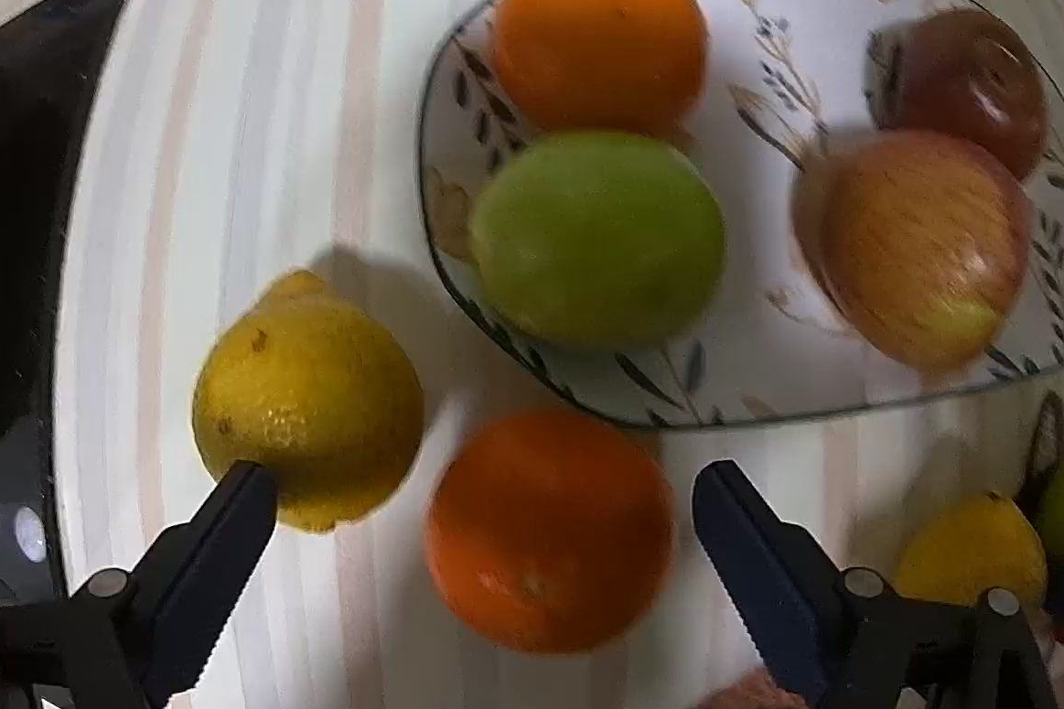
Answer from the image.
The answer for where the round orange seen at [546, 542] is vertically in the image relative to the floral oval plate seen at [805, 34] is down.
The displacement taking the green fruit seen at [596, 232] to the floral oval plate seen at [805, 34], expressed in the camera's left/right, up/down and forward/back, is 10 centimetres to the right, 9 centimetres up and 5 centimetres forward.
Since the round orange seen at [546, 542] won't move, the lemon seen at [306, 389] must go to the right in the image to meet it.
